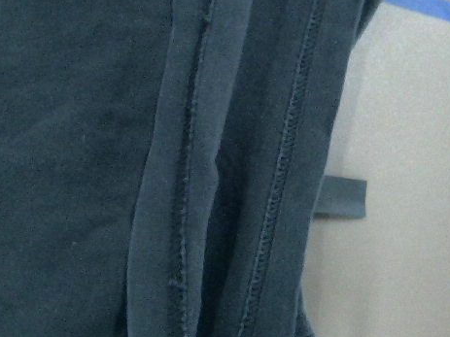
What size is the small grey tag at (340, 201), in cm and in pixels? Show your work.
Real size ≈ 1.7 cm
Opposite edges: (339, 217), (342, 176)
Size in the image = √((342 − 339)² + (217 − 176)²) = 41 px
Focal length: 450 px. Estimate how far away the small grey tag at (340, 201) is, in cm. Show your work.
Depth = focal length × real size ÷ size in the image = 450 × 1.7 ÷ 41 = 18.7 cm
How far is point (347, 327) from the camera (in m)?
0.187
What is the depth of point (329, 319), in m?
0.188
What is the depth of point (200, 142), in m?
0.181
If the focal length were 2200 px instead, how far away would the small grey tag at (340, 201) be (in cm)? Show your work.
Depth = focal length × real size ÷ size in the image = 2200 × 1.7 ÷ 41 = 91.2 cm
